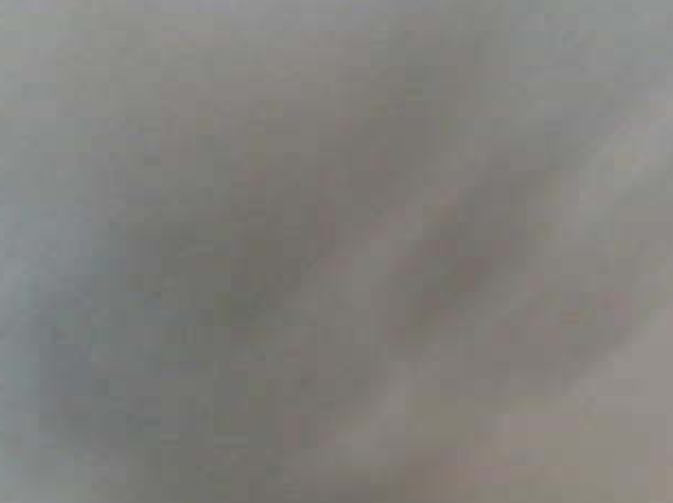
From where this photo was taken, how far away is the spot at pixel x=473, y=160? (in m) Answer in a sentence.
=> The spot at pixel x=473, y=160 sits 0.204 m from the camera.
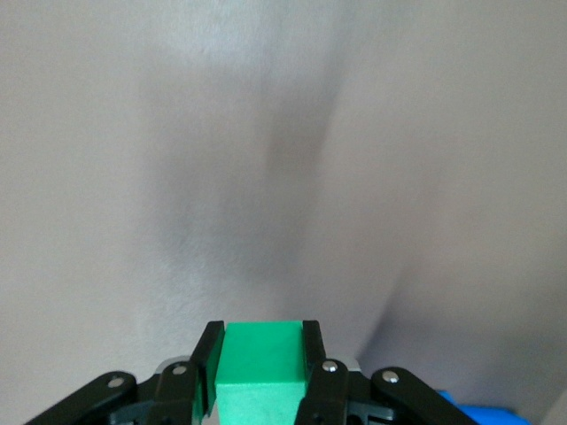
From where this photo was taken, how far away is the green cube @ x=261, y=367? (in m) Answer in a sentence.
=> The green cube @ x=261, y=367 sits 0.133 m from the camera.
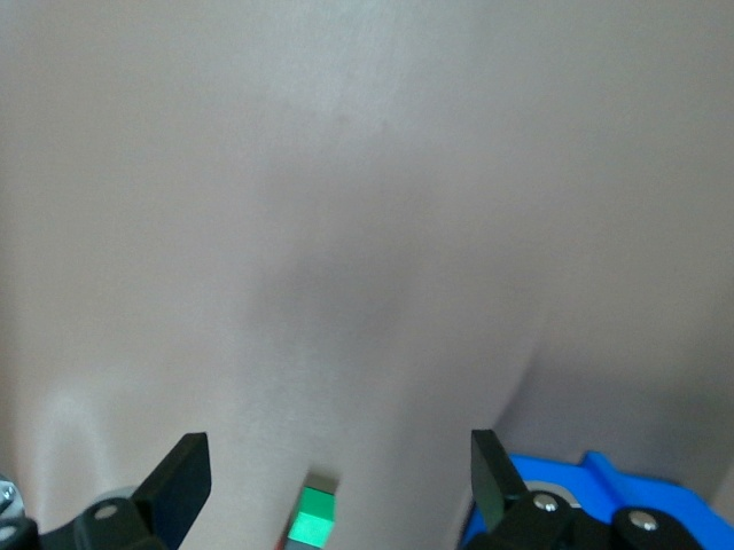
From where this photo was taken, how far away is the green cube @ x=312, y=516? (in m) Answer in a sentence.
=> The green cube @ x=312, y=516 sits 0.446 m from the camera.
